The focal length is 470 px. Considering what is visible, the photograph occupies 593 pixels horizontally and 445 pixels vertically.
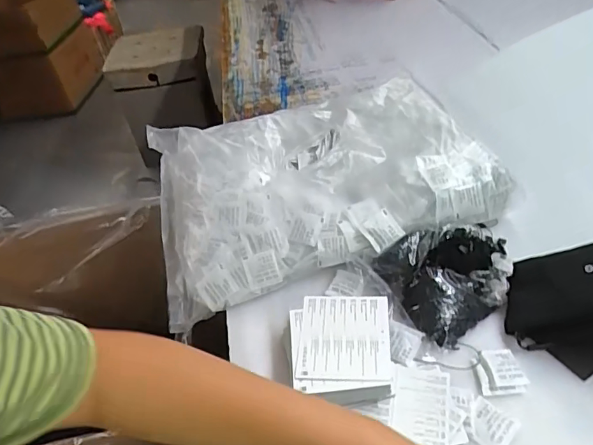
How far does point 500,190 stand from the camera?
1.953 ft

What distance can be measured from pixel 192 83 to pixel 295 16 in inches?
34.88

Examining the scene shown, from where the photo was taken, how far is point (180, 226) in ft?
2.10

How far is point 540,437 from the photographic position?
1.363 ft

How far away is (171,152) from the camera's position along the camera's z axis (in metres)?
0.75

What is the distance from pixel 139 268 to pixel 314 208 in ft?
1.85

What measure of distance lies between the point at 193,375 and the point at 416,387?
0.24 m

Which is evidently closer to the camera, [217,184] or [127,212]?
[217,184]

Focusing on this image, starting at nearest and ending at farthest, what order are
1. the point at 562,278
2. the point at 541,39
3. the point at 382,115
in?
the point at 562,278, the point at 382,115, the point at 541,39

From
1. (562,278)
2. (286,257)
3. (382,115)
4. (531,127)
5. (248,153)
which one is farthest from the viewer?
(531,127)

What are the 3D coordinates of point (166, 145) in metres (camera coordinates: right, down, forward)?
(-0.212, -0.125, 0.762)

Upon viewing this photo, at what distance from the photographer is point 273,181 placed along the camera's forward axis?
62.9 centimetres

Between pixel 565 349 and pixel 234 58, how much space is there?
3.409 ft

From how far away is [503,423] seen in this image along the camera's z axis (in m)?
0.43

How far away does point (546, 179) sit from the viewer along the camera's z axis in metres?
1.03

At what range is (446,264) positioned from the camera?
0.52 m

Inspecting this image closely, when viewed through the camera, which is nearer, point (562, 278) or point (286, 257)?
point (562, 278)

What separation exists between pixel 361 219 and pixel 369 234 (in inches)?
0.85

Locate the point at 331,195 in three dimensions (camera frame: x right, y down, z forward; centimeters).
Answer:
(4.5, -3.4, 59.4)

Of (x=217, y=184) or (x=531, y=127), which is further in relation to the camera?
(x=531, y=127)

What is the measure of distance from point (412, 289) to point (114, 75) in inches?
77.30

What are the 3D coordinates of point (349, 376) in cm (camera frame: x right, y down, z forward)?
(5.0, 14.5, 43.9)

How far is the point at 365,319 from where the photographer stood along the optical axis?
493 millimetres
